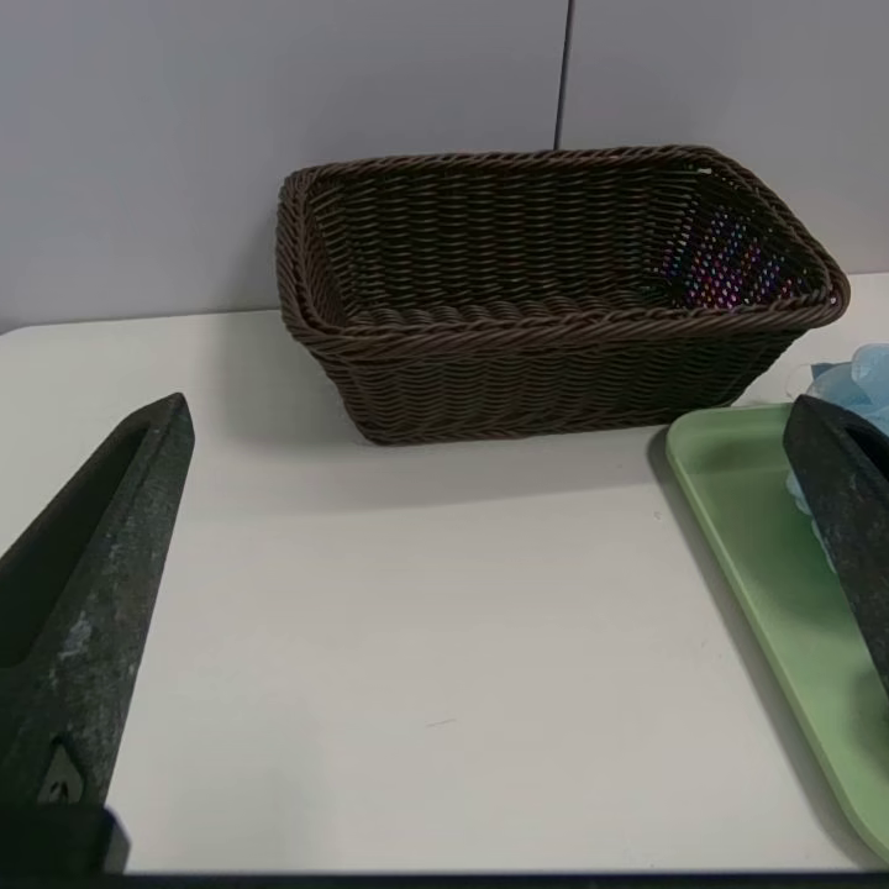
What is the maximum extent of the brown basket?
around 11.5 inches

